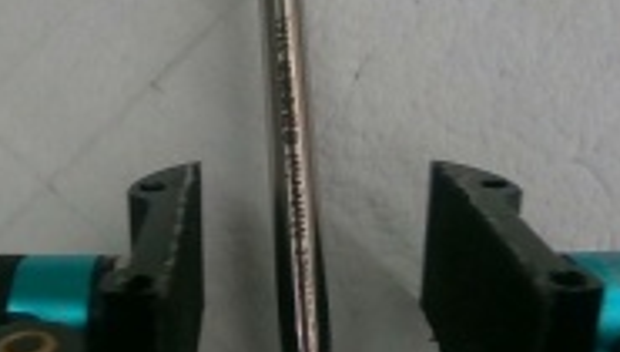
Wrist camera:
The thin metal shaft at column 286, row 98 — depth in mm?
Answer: approx. 97 millimeters
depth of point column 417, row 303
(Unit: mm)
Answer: approx. 111 millimeters
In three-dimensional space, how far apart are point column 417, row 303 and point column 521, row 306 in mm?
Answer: approx. 39 millimeters
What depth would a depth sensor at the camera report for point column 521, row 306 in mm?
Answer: approx. 73 millimeters
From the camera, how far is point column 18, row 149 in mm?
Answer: approx. 114 millimeters
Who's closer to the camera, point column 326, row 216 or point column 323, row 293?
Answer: point column 323, row 293
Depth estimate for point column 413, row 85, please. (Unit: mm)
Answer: approx. 123 millimeters
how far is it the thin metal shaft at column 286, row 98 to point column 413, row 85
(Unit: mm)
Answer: approx. 34 millimeters
